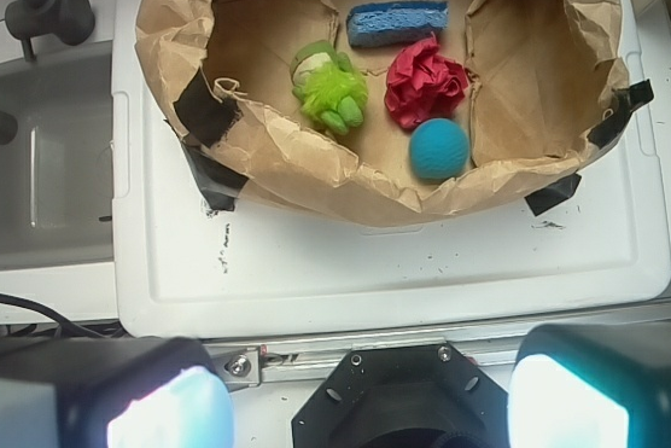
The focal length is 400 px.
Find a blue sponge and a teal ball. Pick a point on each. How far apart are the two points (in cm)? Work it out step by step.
Blue sponge: at (396, 23), depth ≈ 27.2 cm
Teal ball: at (439, 147), depth ≈ 26.5 cm
Offset in the image plane ≈ 9.2 cm
Depth offset = 27.2 - 26.5 = 0.7 cm
Total distance = √(offset in the image plane² + depth offset²) = √(9.2² + 0.7²) = 9.2 cm
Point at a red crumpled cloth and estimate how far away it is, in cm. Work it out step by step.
Position in the image: (424, 82)
Opposite edges: (395, 59), (450, 116)
Size in the image = √((450 - 395)² + (116 - 59)²) = 79 px
Real size ≈ 5.5 cm
Distance = focal length × real size / size in the image = 400 × 5.5 / 79 = 27.8 cm
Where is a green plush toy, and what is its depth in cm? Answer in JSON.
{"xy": [328, 88], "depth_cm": 25.2}
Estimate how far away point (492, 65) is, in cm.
29.2
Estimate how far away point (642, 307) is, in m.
0.278
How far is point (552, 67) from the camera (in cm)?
28.3
